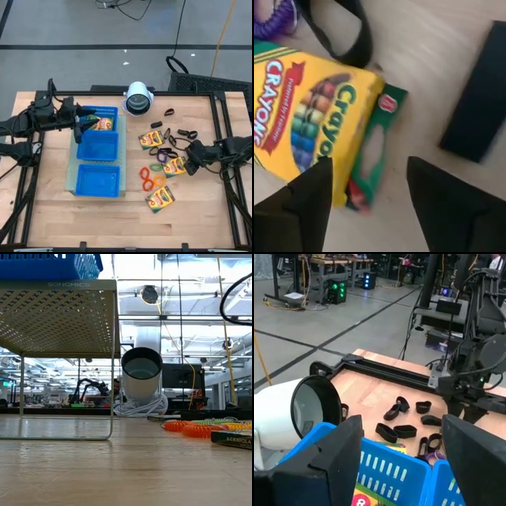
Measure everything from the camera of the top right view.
How far must I push the gripper forward so the fingertips line up with the crayon box at 304,118?
[A] 1 centimetre [B] 3 centimetres
B
What's the move from fingertips to the black clip at 493,91, per gripper axis?
[A] left by 5 centimetres / down by 4 centimetres / forward by 0 centimetres [B] left by 5 centimetres / up by 4 centimetres / forward by 0 centimetres [C] right by 5 centimetres / up by 4 centimetres / forward by 0 centimetres [D] right by 5 centimetres / down by 4 centimetres / forward by 0 centimetres
C
Aligning with the crayon box at 304,118. Lateral correction? Vertical correction?
[A] left by 3 centimetres / up by 1 centimetre [B] right by 3 centimetres / up by 1 centimetre
A
